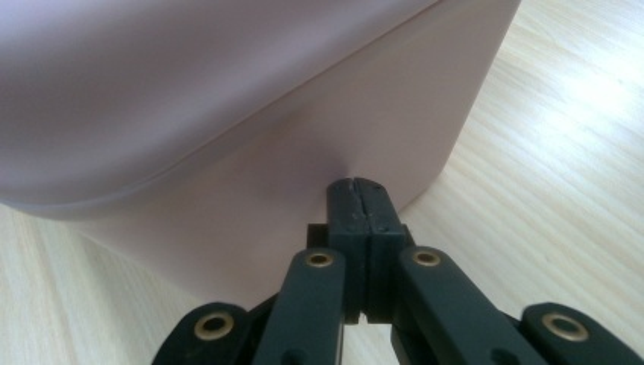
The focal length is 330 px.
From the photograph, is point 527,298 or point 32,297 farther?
point 32,297

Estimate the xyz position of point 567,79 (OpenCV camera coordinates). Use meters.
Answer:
(0.172, -0.072, 0.230)

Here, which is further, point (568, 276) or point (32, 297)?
point (32, 297)

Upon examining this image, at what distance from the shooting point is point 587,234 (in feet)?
0.564

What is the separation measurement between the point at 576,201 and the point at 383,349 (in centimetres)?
13.3

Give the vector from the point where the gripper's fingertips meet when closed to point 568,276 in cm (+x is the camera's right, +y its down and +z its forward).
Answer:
(11.3, 4.0, 5.0)

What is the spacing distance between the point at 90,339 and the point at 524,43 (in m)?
0.355

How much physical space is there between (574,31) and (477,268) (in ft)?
0.720

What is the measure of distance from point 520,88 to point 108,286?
11.78 inches

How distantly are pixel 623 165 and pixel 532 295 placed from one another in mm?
104

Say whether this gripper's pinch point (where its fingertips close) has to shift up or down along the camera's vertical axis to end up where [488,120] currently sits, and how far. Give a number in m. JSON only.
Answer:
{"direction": "up", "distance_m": 0.047}

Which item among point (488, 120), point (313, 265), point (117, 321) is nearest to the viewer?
point (313, 265)

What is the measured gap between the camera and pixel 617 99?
0.712 ft

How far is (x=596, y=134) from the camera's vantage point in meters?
0.204

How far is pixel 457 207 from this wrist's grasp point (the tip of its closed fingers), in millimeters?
100

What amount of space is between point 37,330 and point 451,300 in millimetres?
237

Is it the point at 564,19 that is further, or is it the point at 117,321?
the point at 564,19

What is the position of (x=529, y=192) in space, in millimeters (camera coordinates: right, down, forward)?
(118, 6, 187)

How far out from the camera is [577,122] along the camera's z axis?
21.0 cm

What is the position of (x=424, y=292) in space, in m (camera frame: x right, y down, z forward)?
(0.020, 0.022, 0.065)

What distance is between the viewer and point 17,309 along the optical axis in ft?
0.648

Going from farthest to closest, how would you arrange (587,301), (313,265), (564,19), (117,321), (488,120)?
1. (564,19)
2. (488,120)
3. (117,321)
4. (587,301)
5. (313,265)

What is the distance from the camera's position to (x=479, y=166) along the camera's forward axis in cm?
19.8

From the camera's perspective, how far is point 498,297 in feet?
0.522

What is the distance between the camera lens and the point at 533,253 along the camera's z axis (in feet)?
0.555

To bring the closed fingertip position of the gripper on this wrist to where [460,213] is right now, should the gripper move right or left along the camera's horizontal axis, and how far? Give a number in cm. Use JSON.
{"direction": "right", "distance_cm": 6.8}

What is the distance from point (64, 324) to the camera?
0.625 ft
